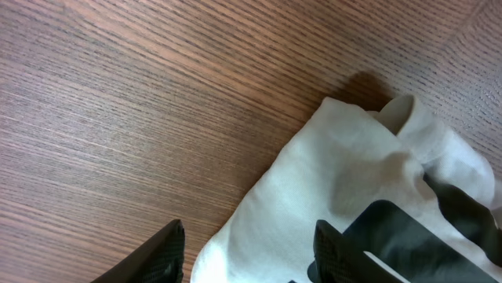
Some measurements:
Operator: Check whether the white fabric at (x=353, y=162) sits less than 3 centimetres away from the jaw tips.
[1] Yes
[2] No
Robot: [2] No
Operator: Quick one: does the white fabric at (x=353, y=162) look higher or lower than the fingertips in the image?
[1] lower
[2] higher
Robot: [2] higher
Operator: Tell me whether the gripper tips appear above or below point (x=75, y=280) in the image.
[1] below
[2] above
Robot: [2] above
